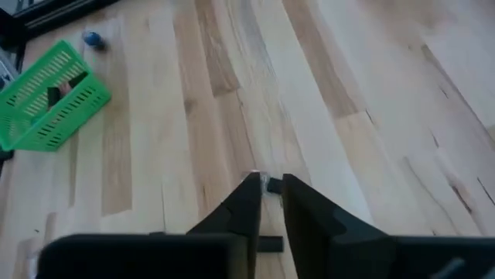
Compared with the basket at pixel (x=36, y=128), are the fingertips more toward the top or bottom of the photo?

bottom

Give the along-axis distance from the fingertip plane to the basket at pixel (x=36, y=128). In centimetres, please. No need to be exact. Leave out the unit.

22

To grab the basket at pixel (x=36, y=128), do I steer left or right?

left

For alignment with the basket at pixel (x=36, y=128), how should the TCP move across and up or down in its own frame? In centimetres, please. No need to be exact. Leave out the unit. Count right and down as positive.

-30, 5

